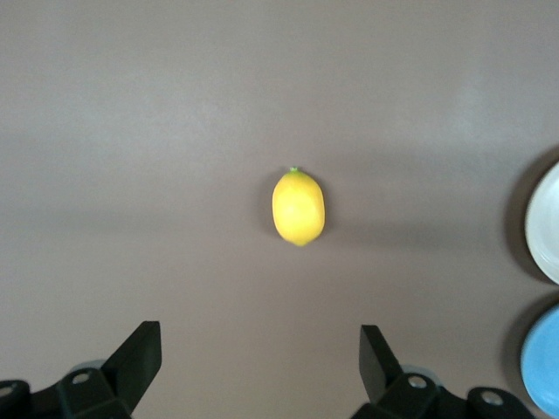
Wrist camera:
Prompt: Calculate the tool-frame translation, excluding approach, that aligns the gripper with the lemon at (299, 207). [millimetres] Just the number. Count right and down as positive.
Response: (29, -50)

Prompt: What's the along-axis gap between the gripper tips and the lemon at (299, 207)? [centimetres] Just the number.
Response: 22.3

